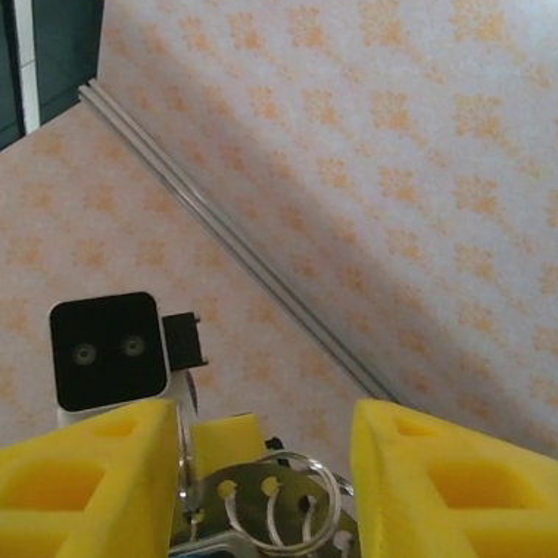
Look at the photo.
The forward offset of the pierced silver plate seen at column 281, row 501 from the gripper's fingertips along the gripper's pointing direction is 0.9 cm.
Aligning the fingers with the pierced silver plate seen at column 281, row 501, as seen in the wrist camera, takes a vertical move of 3.1 cm down.
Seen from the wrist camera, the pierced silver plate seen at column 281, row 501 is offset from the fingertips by 0.3 cm to the right.
